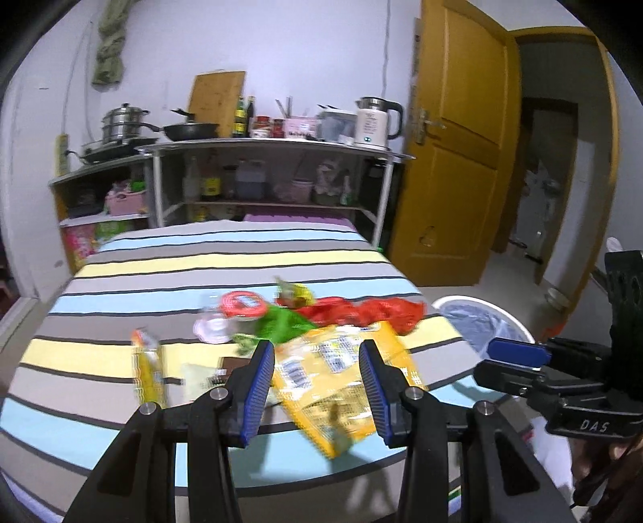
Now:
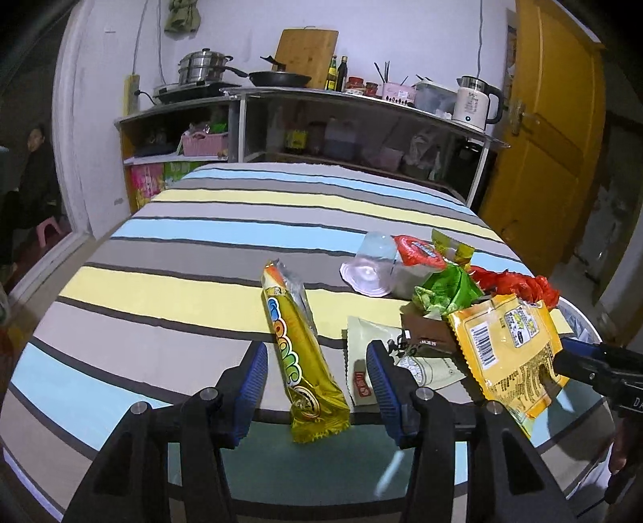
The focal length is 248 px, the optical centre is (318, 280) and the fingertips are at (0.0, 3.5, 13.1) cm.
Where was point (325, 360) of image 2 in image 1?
[165, 393]
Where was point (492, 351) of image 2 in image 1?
[304, 379]
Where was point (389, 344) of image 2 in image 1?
[210, 380]
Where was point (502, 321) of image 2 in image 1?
[315, 352]
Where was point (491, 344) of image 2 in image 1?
[303, 373]
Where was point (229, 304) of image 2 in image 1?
[117, 360]
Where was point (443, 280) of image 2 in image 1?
[271, 322]
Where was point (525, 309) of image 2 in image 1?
[352, 336]
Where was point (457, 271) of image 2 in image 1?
[277, 314]
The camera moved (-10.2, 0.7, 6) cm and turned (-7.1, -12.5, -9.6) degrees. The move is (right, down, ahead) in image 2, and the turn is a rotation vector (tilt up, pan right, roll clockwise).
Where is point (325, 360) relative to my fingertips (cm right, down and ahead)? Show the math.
In image 1: (165, 393)
Lens distortion: too large to triangulate
Depth ≈ 14.6 cm
Right of the camera ≈ 0.4 cm
Down from the camera ≈ 4.9 cm
Offset = (right, down, depth) - fingertips = (0.4, 4.9, 14.6) - (0.0, 3.5, 13.1) = (0.4, 1.4, 1.5) cm
Would closing now pinch that exact spot? maybe
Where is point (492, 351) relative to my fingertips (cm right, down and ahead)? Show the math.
In image 1: (304, 379)
Lens distortion: too large to triangulate
Depth ≈ 13.6 cm
Right of the camera ≈ 12.0 cm
Down from the camera ≈ 4.9 cm
Offset = (right, down, depth) - fingertips = (12.0, 4.9, 13.6) - (0.0, 3.5, 13.1) = (12.0, 1.4, 0.5) cm
Would closing now pinch that exact spot? no
